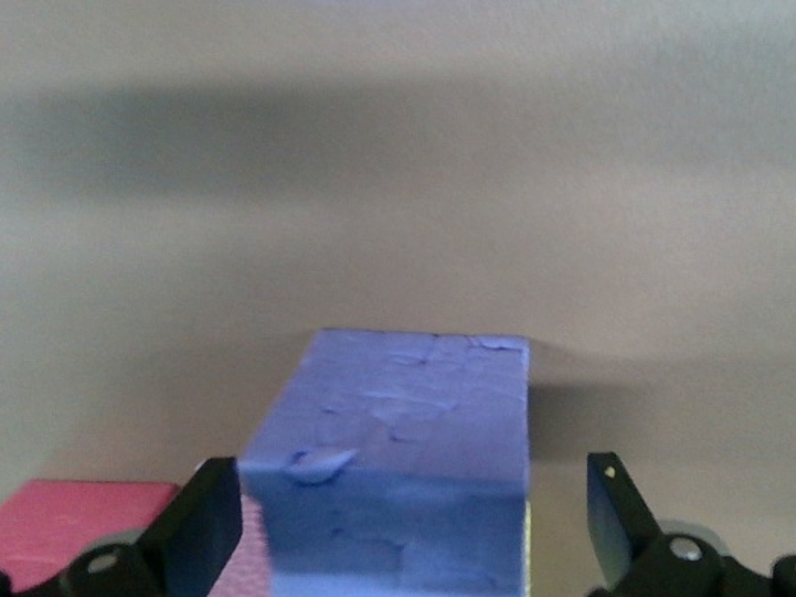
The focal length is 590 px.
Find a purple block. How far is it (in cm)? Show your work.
Pixel: (385, 466)
Endpoints: (241, 470), (528, 470)
Apparent size = 528 - 241 = 287 px
True size ≈ 6.0 cm
Depth = focal length × true size / apparent size = 590 × 6.0 / 287 = 12.3 cm
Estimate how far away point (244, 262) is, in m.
0.171
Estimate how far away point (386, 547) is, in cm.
12.5
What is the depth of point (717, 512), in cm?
18.3
